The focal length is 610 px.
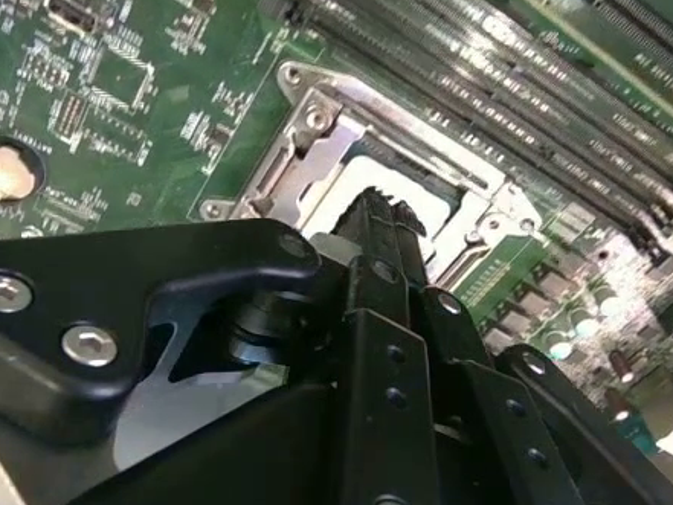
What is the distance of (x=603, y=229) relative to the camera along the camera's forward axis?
0.210 m

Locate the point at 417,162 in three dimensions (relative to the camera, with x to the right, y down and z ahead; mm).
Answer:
(26, -29, 195)

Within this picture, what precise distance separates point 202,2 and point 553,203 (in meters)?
0.128

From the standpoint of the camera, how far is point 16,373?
6.4 centimetres

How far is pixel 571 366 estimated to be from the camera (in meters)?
0.245

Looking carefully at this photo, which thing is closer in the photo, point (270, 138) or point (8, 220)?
point (270, 138)

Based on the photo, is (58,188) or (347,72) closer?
(347,72)

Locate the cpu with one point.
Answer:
(336, 217)

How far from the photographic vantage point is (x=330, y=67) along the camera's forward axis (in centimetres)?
18.4

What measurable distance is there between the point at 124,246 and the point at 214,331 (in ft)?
0.081

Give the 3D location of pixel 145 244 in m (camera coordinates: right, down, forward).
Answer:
(-0.029, -0.001, 0.091)

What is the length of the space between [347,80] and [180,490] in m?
0.146

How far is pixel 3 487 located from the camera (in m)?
0.063

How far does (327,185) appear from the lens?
198 millimetres

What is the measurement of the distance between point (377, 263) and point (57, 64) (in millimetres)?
128

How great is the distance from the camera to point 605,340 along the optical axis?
0.237 metres

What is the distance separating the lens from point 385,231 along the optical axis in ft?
0.466

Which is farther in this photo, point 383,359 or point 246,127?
point 246,127
